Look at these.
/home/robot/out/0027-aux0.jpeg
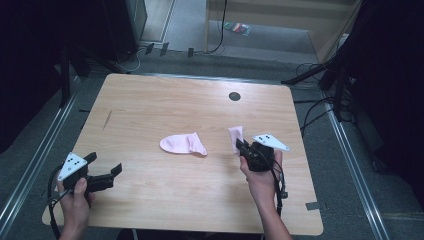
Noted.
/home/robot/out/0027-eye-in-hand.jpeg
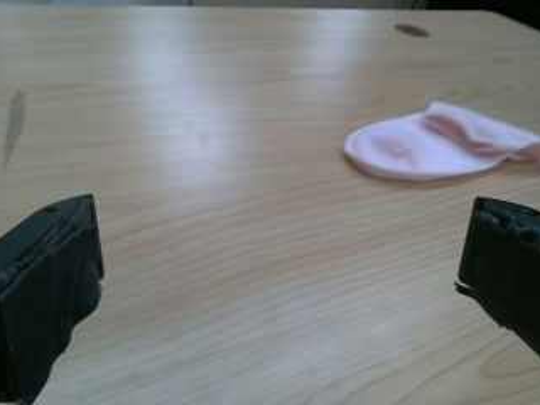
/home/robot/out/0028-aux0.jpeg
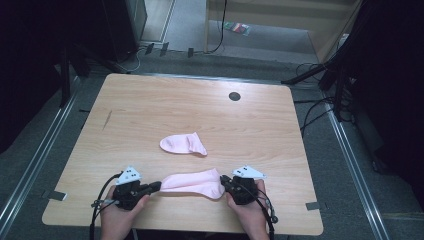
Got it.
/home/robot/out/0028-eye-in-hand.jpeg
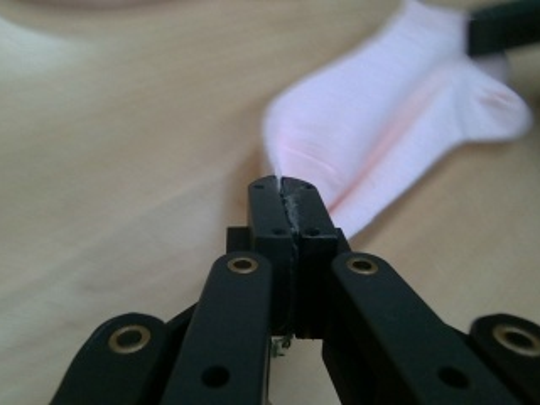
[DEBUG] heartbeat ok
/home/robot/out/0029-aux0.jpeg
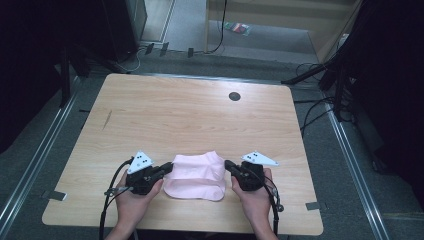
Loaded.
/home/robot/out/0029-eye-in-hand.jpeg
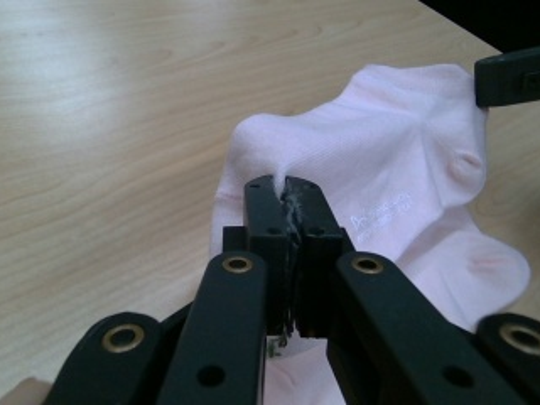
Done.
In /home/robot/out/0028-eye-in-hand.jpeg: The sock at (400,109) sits 185 millimeters from the camera.
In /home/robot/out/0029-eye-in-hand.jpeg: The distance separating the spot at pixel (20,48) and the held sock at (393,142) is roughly 244 millimeters.
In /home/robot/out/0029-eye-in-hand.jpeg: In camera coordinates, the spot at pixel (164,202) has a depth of 187 millimeters.
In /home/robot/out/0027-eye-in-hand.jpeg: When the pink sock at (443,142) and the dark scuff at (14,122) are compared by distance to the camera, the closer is the dark scuff.
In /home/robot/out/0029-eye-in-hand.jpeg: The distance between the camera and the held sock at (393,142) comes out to 155 millimeters.
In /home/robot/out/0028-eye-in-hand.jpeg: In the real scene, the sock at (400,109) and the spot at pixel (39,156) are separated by 159 millimeters, point to point.
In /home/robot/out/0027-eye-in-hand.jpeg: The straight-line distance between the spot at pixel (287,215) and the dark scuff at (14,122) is 189 millimeters.
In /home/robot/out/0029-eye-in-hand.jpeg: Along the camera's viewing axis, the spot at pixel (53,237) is 159 millimeters out.
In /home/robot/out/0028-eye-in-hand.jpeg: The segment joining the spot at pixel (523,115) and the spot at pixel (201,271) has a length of 209 millimeters.
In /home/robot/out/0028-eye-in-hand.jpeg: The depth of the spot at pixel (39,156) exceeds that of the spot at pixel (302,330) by 32 millimeters.
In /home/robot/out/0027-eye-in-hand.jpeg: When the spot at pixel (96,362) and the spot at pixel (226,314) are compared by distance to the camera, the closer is the spot at pixel (96,362).
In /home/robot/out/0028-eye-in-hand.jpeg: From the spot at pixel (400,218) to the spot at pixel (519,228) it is 68 millimeters.
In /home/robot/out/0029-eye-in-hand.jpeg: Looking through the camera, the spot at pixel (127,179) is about 189 millimeters away.
